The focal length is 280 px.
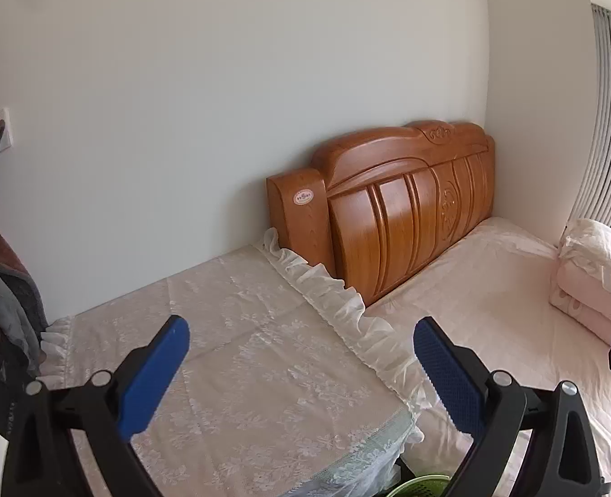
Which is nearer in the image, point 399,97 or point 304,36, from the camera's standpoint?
point 304,36

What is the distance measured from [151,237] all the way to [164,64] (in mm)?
419

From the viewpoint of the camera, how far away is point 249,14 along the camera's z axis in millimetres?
492

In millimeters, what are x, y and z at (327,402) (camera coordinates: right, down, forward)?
(36, 247, 399)

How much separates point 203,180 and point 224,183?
59mm

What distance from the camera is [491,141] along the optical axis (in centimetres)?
132.6

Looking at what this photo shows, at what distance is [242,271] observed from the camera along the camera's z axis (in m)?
0.693

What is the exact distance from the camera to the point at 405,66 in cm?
83.0

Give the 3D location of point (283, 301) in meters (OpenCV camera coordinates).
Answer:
(-0.047, 0.114, 0.595)

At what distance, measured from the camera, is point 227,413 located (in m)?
0.380

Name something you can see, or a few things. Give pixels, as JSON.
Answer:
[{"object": "lace-covered worktop", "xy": [234, 336]}]

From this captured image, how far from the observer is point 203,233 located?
701 mm

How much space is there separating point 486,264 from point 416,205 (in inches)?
21.65

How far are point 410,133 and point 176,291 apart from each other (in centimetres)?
90.0

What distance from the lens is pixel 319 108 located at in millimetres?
732

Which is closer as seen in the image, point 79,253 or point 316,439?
point 316,439

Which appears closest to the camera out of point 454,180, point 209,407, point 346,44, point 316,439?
point 316,439

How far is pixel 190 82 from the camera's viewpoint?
51.3 cm
